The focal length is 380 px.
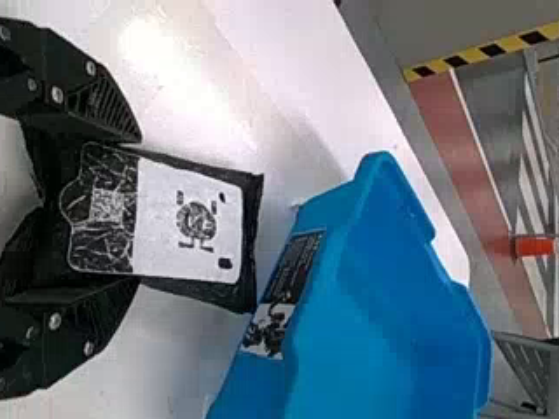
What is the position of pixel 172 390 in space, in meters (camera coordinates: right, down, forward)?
(-0.061, 0.102, 0.211)

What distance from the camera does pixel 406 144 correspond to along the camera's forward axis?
48.5cm

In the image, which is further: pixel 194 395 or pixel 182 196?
pixel 194 395

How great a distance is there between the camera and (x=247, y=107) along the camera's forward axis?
275mm

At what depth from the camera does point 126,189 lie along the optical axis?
0.158 metres

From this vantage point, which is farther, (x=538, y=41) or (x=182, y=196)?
(x=538, y=41)

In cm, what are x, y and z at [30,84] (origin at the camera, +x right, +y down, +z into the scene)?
(-7.5, -3.8, 11.0)

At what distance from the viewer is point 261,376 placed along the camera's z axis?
0.690 feet

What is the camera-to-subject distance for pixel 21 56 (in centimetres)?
10.8

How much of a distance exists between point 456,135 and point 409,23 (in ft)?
4.423

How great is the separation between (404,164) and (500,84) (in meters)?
4.962

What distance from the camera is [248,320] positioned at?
258mm

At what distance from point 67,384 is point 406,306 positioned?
331mm

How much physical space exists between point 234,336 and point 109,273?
12.8cm

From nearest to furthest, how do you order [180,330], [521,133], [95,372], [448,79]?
[95,372], [180,330], [448,79], [521,133]

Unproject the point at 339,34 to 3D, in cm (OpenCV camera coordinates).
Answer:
(6.0, -17.7, 38.2)

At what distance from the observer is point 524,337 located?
6.262 ft

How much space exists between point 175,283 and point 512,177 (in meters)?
5.397

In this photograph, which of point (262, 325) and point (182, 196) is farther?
point (262, 325)

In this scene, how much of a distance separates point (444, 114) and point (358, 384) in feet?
9.905

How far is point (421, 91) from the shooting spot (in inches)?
103.45

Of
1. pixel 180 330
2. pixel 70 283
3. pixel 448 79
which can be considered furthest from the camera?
pixel 448 79

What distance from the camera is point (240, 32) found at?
0.897 ft
